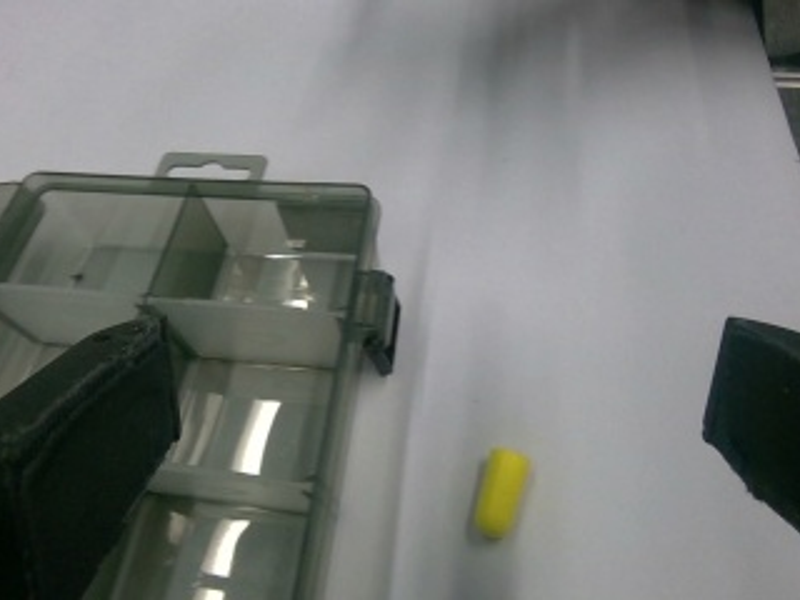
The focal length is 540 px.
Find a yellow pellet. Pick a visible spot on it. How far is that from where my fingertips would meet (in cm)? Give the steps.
Where the fingertips would meet: at (438, 336), depth ≈ 11.4 cm
Yellow pellet: at (501, 491), depth ≈ 16.0 cm
Forward = object depth − fingertip depth = 16.0 − 11.4 = 4.6 cm
Right of the fingertips ≈ 2.2 cm
Down from the fingertips ≈ 4.9 cm
Total distance = √(forward² + right² + down²) = √(4.6² + 2.2² + 4.9²) = 7.1 cm
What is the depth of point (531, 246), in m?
0.215
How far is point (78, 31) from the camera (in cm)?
31.5
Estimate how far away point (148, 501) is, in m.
0.174
